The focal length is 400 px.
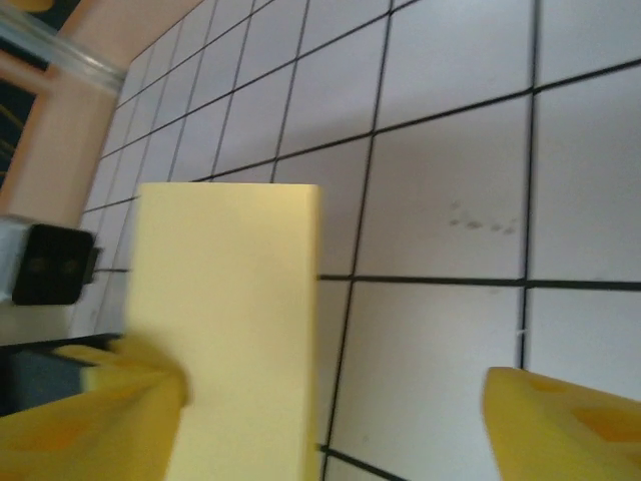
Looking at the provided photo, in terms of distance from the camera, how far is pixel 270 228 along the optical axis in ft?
0.510

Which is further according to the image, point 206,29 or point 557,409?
point 206,29

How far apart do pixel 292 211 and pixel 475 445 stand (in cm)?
13.1

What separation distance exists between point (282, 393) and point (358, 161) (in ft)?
0.554

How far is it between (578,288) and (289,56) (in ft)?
1.023

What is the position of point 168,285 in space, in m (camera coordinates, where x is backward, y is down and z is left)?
(-0.175, 0.018, 0.067)

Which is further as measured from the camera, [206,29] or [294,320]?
[206,29]

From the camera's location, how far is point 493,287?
0.616ft

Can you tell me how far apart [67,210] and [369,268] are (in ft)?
2.245

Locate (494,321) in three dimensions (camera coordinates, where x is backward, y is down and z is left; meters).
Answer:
(-0.183, 0.035, -0.081)

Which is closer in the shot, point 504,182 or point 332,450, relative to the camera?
point 504,182

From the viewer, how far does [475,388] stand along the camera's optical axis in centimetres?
18.1

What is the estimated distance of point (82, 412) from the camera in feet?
0.237

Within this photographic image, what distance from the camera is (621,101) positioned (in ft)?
0.565

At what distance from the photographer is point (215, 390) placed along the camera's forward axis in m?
0.162

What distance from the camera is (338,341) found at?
240 mm

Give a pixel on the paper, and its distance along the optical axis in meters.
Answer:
(230,321), 0.162 meters

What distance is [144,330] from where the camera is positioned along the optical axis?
17.8 centimetres
